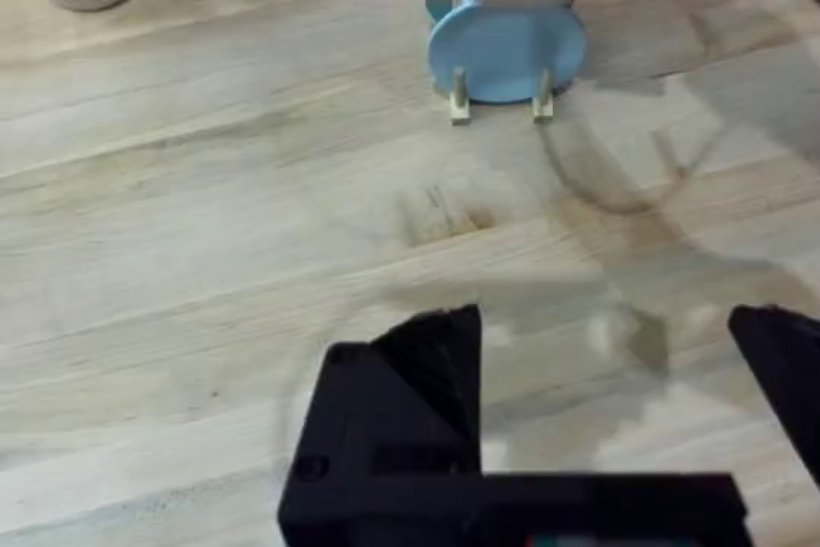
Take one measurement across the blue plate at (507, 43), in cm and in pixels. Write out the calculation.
Real size ≈ 11.2 cm
Edges: (428, 52), (583, 55)
Size in pixels = sqrt((583 - 428)^2 + (55 - 52)^2) = 155 px
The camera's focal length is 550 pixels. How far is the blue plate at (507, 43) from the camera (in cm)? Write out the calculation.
Depth = focal length * real size / size in pixels = 550 * 11.2 / 155 = 39.7 cm
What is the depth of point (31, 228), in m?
0.446
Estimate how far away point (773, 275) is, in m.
0.456
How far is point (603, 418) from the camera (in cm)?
44.4
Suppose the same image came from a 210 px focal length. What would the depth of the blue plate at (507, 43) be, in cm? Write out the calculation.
Depth = focal length * real size / size in pixels = 210 * 11.2 / 155 = 15.2 cm
